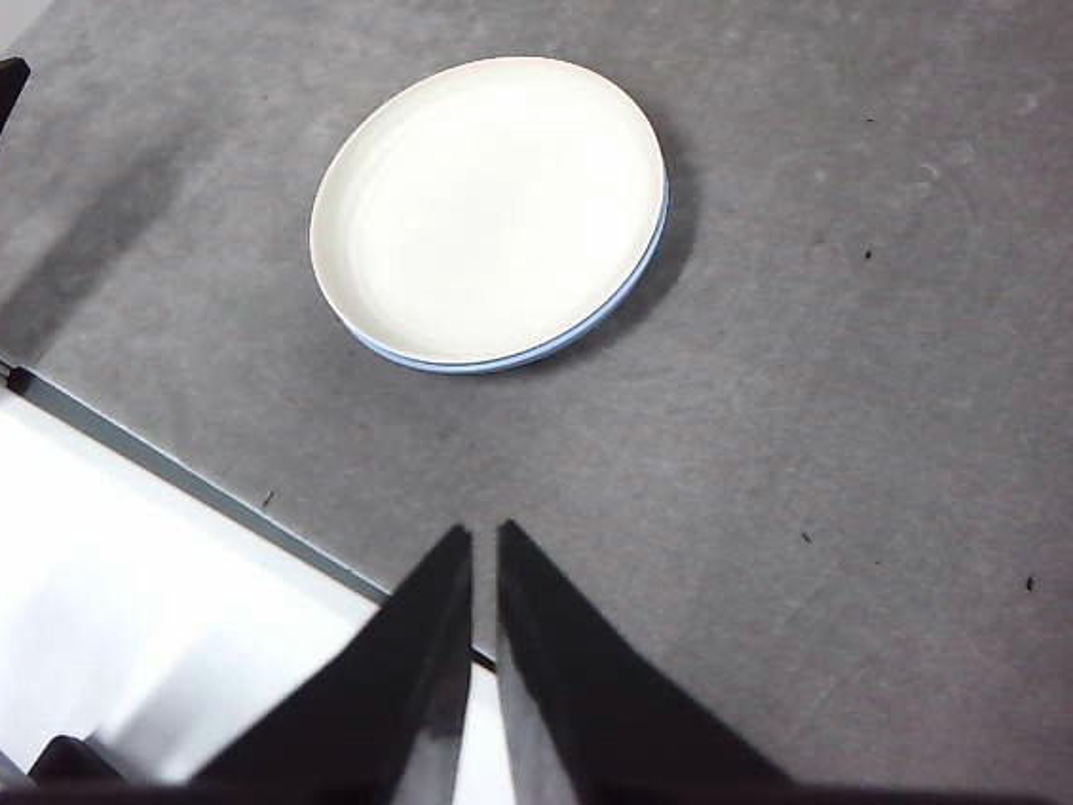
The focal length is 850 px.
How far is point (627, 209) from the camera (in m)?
0.46
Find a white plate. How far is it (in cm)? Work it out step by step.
Position in the image: (492, 207)
Edges: (315, 273), (661, 157)
Apparent size = √((661 − 315)² + (273 − 157)²) = 365 px
Physical size ≈ 20.3 cm
Distance from the camera = focal length × physical size ÷ apparent size = 850 × 20.3 ÷ 365 = 47.3 cm
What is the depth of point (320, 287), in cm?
52.4
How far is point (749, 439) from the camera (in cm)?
39.2
